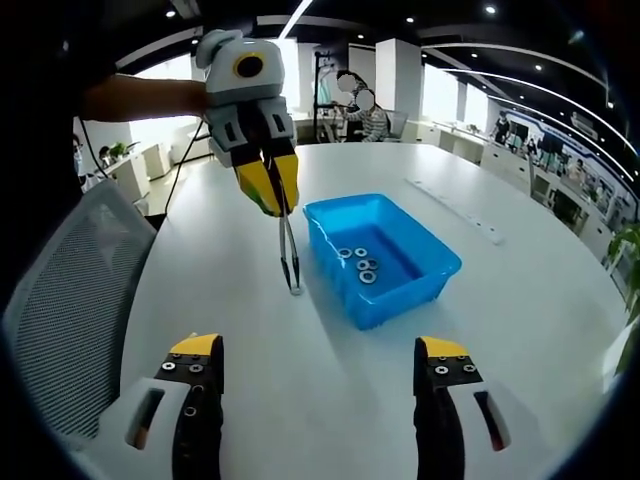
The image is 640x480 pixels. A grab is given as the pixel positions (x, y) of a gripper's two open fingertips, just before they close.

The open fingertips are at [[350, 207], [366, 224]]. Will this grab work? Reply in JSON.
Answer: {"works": true}

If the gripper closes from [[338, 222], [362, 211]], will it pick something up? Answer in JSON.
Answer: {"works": false, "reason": "too_narrow"}

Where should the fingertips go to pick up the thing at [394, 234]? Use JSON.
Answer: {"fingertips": [[379, 290], [414, 329]]}

